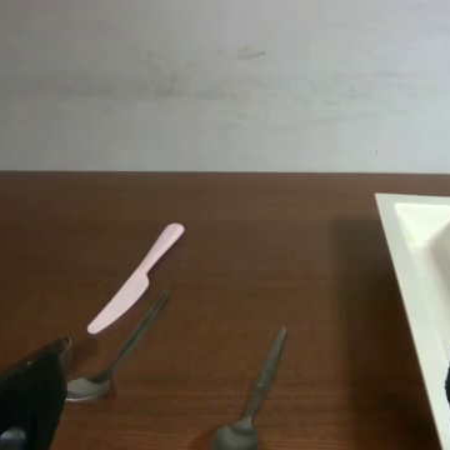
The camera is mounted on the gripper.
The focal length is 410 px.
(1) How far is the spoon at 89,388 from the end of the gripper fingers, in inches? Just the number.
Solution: 9.1
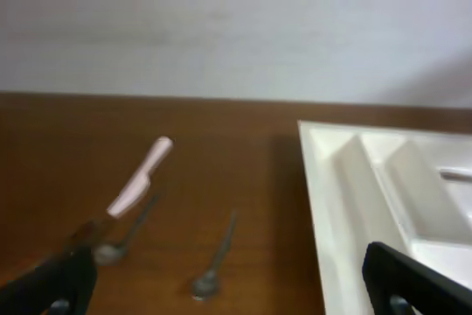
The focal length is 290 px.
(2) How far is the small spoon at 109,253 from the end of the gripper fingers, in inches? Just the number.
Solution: 10.5
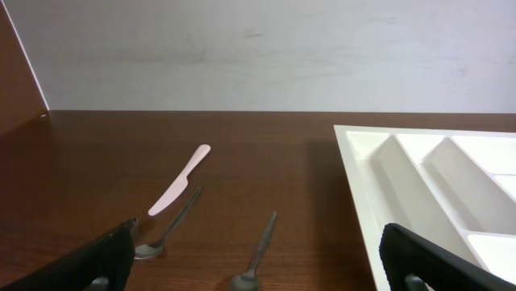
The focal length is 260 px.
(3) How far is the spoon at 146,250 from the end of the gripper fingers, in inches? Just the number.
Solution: 9.2
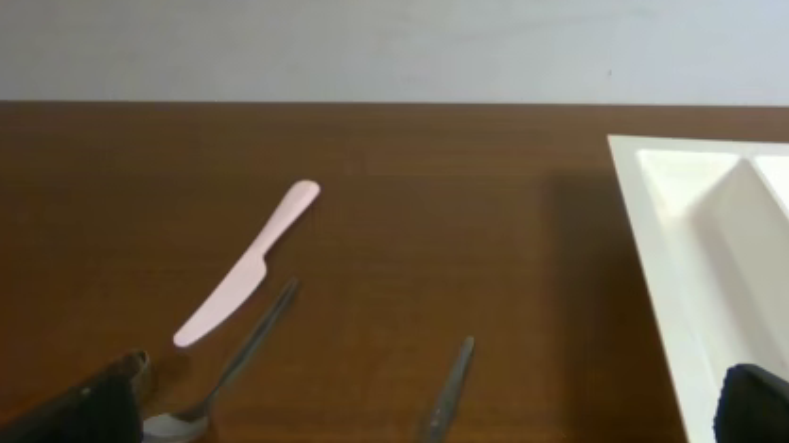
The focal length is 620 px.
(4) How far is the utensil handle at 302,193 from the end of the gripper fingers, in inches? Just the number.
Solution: 14.8
